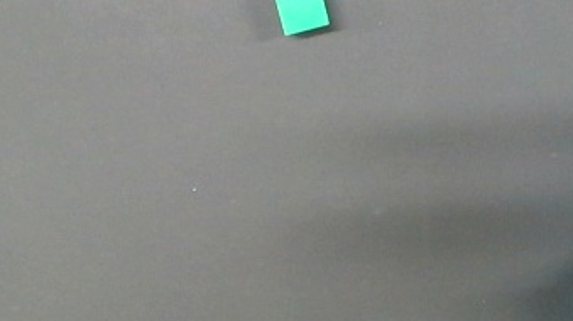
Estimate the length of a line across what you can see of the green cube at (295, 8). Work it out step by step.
Physical span ~ 3.6 cm
Opposite edges: (279, 13), (325, 1)
Apparent span = sqrt((325 - 279)**2 + (13 - 1)**2) = 48 px
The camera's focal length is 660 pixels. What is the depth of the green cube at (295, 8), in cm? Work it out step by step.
Distance from the camera = focal length * physical span / apparent span = 660 * 3.6 / 48 = 49.5 cm
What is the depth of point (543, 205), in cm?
56.3
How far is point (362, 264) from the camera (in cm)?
58.1
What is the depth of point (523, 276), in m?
0.58
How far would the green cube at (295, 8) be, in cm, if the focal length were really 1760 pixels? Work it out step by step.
Distance from the camera = focal length * physical span / apparent span = 1760 * 3.6 / 48 = 132.0 cm
